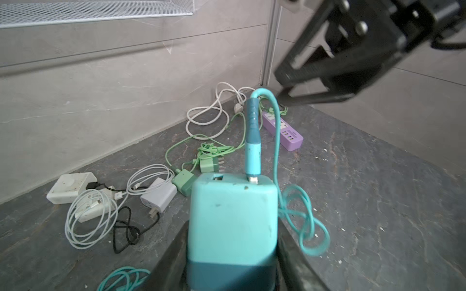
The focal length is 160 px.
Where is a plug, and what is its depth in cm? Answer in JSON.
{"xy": [185, 178], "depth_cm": 36.2}
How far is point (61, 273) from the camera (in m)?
0.260
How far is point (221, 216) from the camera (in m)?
0.072
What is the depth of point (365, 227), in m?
0.327
